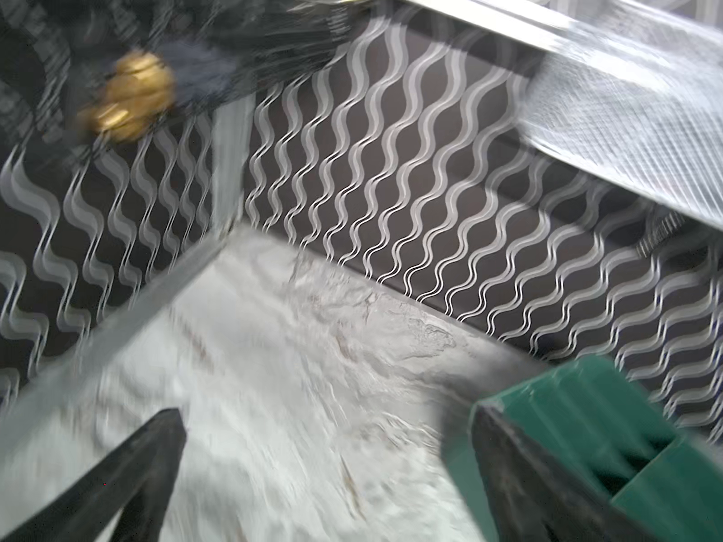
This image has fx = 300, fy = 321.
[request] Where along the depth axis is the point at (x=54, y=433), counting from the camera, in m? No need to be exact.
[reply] 0.26 meters.
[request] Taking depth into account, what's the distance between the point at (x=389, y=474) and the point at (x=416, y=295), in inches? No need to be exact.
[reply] 12 inches.
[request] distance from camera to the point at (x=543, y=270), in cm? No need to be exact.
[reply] 52 centimeters.
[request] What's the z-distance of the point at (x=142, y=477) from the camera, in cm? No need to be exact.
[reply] 7 centimeters.
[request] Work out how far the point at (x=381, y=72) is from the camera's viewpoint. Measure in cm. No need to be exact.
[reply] 42 centimeters.
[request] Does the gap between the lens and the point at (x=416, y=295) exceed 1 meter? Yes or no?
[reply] No.
